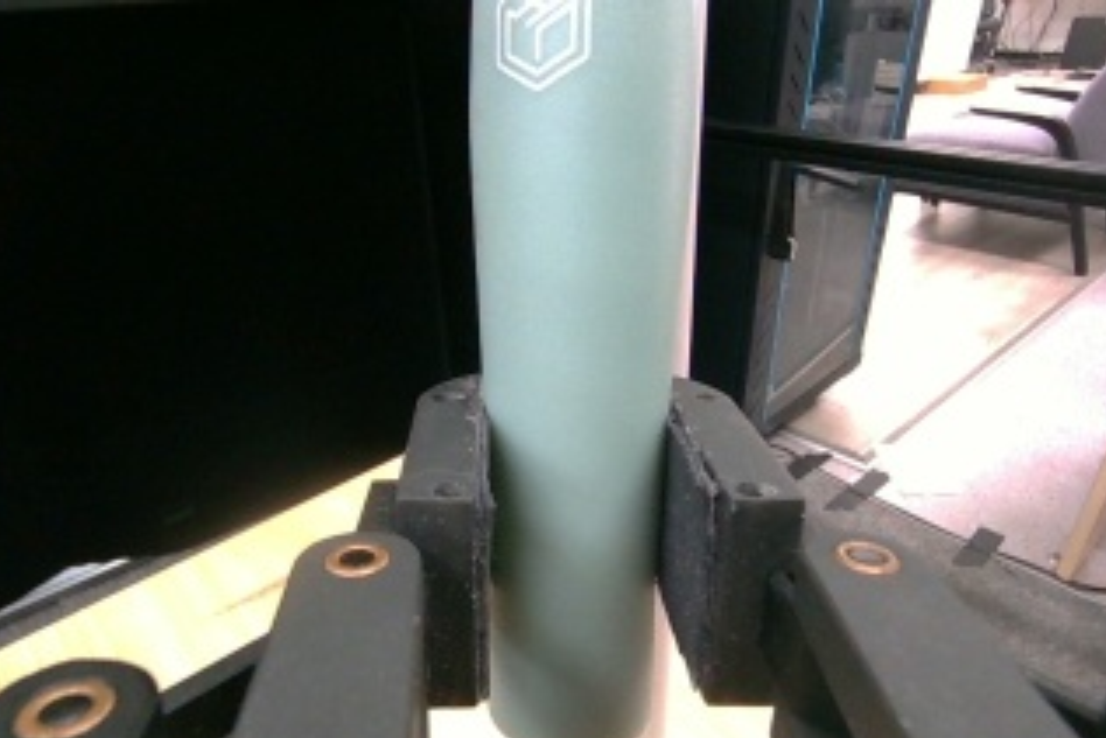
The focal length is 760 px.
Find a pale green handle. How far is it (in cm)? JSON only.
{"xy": [582, 96], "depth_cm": 7.7}
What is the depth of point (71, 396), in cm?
107.8
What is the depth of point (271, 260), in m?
1.20
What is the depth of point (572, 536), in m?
0.09
